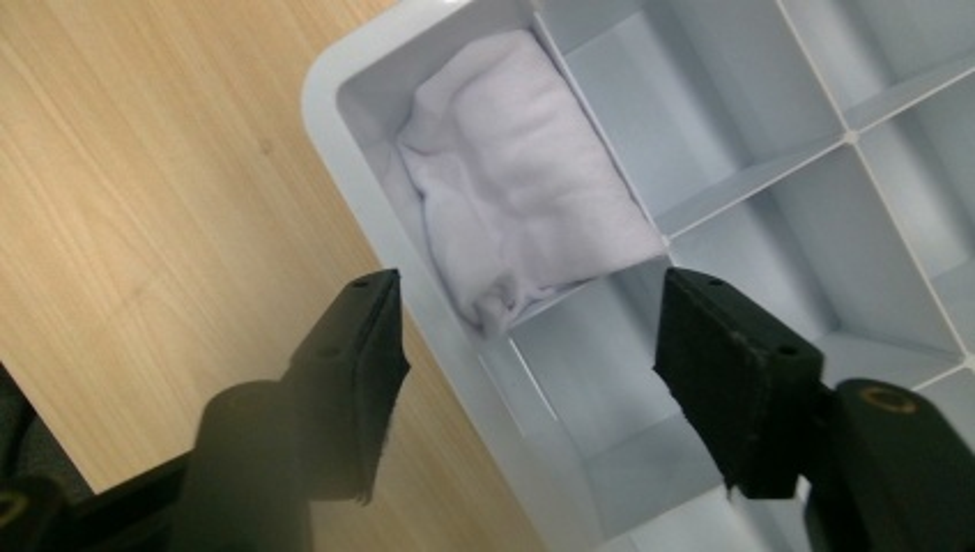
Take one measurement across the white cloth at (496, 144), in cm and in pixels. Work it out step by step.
Physical size ≈ 7.4 cm
Endpoints: (453, 55), (567, 291)
Size in pixels = √((567 − 453)² + (291 − 55)²) = 262 px
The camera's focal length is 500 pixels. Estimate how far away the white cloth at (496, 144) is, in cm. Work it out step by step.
Depth = focal length × physical size / size in pixels = 500 × 7.4 / 262 = 14.1 cm
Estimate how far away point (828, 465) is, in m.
0.06
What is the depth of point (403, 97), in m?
0.14
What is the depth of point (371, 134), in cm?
14.0
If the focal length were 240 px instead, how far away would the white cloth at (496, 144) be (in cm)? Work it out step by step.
Depth = focal length × physical size / size in pixels = 240 × 7.4 / 262 = 6.8 cm
